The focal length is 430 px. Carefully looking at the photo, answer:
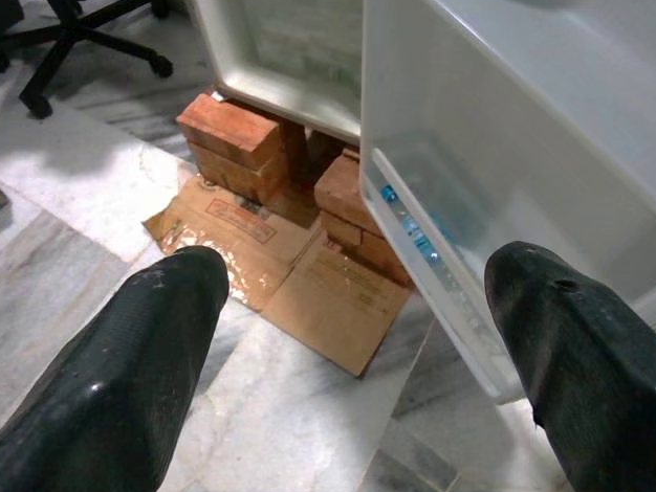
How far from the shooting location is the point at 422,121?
0.500 metres

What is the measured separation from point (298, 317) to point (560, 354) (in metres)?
0.800

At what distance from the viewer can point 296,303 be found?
2.855ft

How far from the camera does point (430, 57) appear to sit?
431mm

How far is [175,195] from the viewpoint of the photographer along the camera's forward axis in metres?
1.038

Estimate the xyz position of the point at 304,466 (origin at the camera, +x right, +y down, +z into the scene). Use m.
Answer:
(-0.041, 0.376, 0.721)

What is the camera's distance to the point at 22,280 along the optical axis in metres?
0.943

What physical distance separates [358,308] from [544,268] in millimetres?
785

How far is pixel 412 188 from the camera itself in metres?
0.550

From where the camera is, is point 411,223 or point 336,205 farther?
point 336,205

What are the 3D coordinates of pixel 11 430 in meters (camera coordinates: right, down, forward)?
(-0.041, 0.024, 0.054)

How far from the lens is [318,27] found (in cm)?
73.7

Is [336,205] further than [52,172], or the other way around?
[52,172]

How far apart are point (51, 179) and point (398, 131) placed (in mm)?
981

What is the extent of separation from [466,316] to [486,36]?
0.306 metres

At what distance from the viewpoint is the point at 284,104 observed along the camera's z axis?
2.689ft

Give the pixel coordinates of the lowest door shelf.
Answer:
[433,254]
